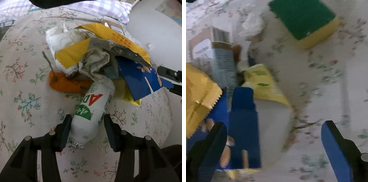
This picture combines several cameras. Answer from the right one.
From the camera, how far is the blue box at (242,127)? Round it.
Somewhere near 14 centimeters.
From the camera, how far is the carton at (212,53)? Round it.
Somewhere near 16 centimeters.
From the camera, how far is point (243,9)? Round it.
Somewhere near 26 centimeters.
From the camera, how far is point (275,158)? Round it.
Somewhere near 18 centimeters.
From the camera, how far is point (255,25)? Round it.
Somewhere near 23 centimeters.
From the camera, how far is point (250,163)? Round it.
Somewhere near 14 centimeters.
